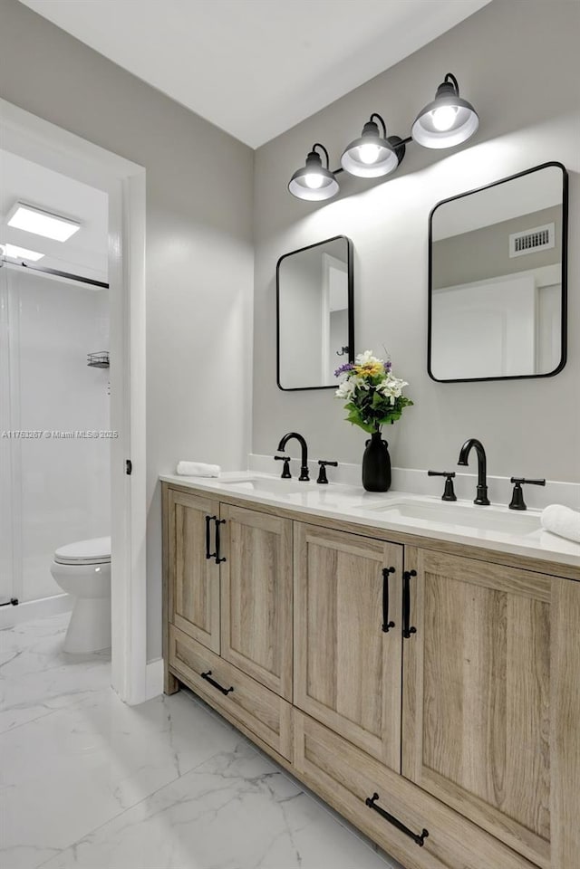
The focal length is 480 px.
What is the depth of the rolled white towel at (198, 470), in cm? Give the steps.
Endpoints: (176, 467), (220, 472)
Physical span ≈ 20.0 cm
Span in the image = √((220 - 176)² + (472 - 467)²) = 44 px
Depth = focal length × physical span / span in the image = 480 × 20.0 / 44 = 218.2 cm
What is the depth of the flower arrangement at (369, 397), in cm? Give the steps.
Endpoints: (357, 356), (397, 421)
Physical span ≈ 28.3 cm
Span in the image = √((397 - 357)² + (421 - 356)²) = 76 px
Depth = focal length × physical span / span in the image = 480 × 28.3 / 76 = 178.7 cm
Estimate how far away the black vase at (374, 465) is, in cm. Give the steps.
Endpoints: (376, 431), (376, 492)
Physical span ≈ 23.4 cm
Span in the image = 492 - 431 = 61 px
Depth = focal length × physical span / span in the image = 480 × 23.4 / 61 = 184.1 cm
